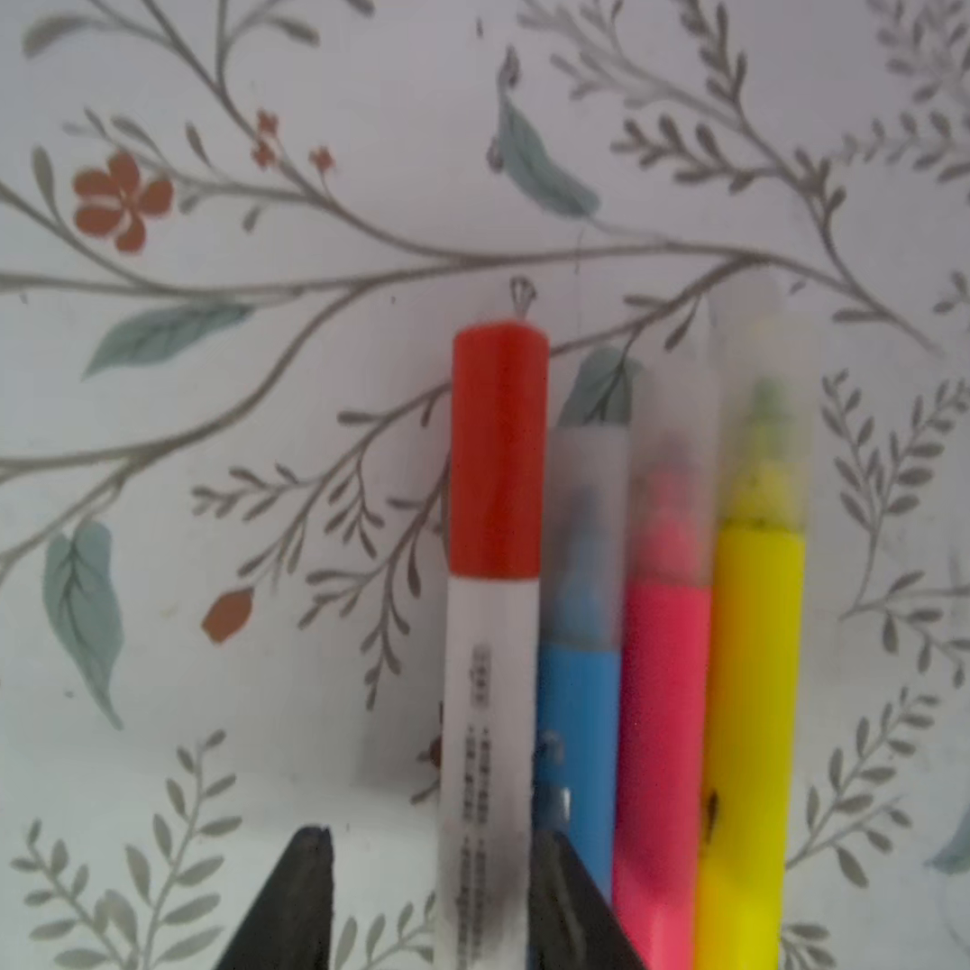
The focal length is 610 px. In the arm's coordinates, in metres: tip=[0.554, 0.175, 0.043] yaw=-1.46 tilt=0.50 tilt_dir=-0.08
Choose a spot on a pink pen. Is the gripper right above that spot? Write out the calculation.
Pink pen: pixel (650, 630)
Spot straight below the gripper: (415, 812)
Gap right in the picture: about 0.040 m
Gap up in the picture: about 0.033 m
Picture right, in the arm's axes = (cos(yaw), sin(yaw)) = (cos(-1.46), sin(-1.46)) = (0.111, -0.994)
Picture up, in the arm's axes = (-sin(yaw), cos(yaw)) = (0.994, 0.111)
Move = gap right * picture right + gap up * picture up = 0.040 * (0.111, -0.994) + 0.033 * (0.994, 0.111) = (0.037, -0.036) m
Target = tip + move = (0.554, 0.175) + (0.037, -0.036) = (0.591, 0.139) m
Length of the move = sqrt(0.037^2 + (-0.036)^2) = 0.052 m
Lined up (within 0.02 m)? 0.052 >= 0.02, so no
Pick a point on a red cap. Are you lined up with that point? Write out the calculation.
Red cap: pixel (494, 408)
Spot straight below the gripper: (415, 812)
Gap right in the picture: about 0.010 m
Gap up in the picture: about 0.066 m
Picture right, in the arm's axes = (cos(yaw), sin(yaw)) = (cos(-1.46), sin(-1.46)) = (0.111, -0.994)
Picture up, in the arm's axes = (-sin(yaw), cos(yaw)) = (0.994, 0.111)
Move = gap right * picture right + gap up * picture up = 0.010 * (0.111, -0.994) + 0.066 * (0.994, 0.111) = (0.067, -0.003) m
Target = tip + move = (0.554, 0.175) + (0.067, -0.003) = (0.621, 0.172) m
Length of the move = sqrt(0.067^2 + (-0.003)^2) = 0.067 m
Lined up (within 0.02 m)? 0.067 >= 0.02, so no
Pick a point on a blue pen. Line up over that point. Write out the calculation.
Blue pen: pixel (596, 540)
Spot straight below the gripper: (415, 812)
Gap right in the picture: about 0.031 m
Gap up in the picture: about 0.047 m
Picture right, in the arm's axes = (cos(yaw), sin(yaw)) = (cos(-1.46), sin(-1.46)) = (0.111, -0.994)
Picture up, in the arm's axes = (-sin(yaw), cos(yaw)) = (0.994, 0.111)
Move = gap right * picture right + gap up * picture up = 0.031 * (0.111, -0.994) + 0.047 * (0.994, 0.111) = (0.050, -0.026) m
Target = tip + move = (0.554, 0.175) + (0.050, -0.026) = (0.604, 0.149) m
Length of the move = sqrt(0.050^2 + (-0.026)^2) = 0.056 m
Lined up already (within 0.02 m)? 0.056 >= 0.02, so no
